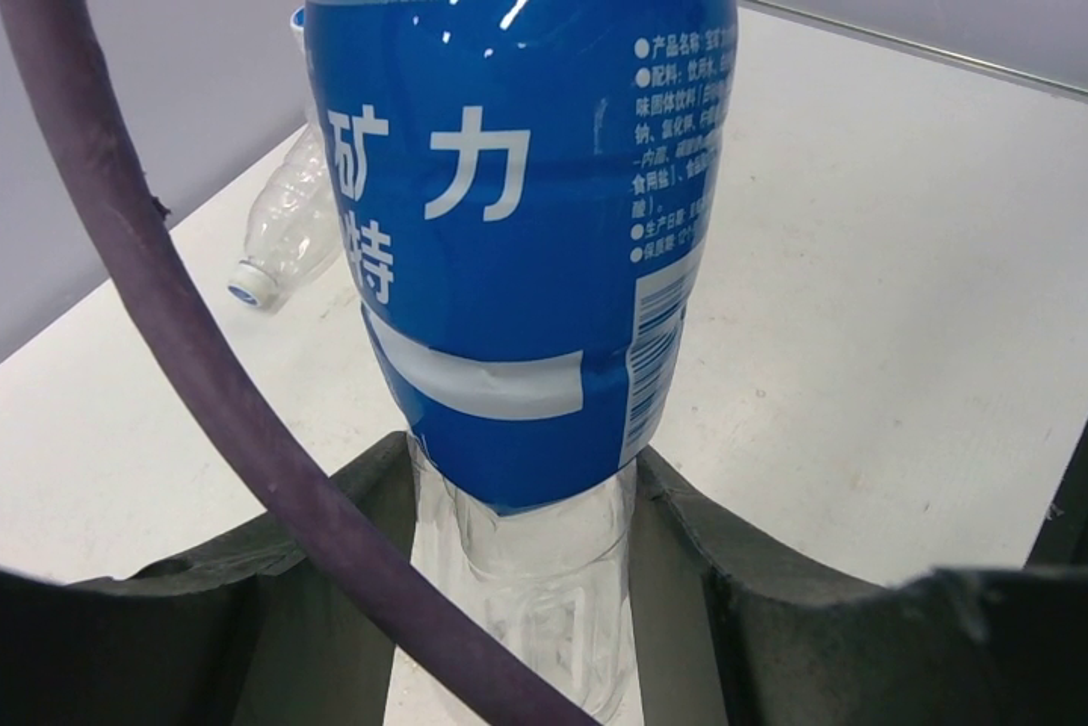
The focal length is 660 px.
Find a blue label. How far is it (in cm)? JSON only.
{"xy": [520, 114], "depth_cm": 6.9}
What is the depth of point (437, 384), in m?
0.09
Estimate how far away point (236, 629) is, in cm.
6.1
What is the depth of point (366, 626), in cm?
10.4
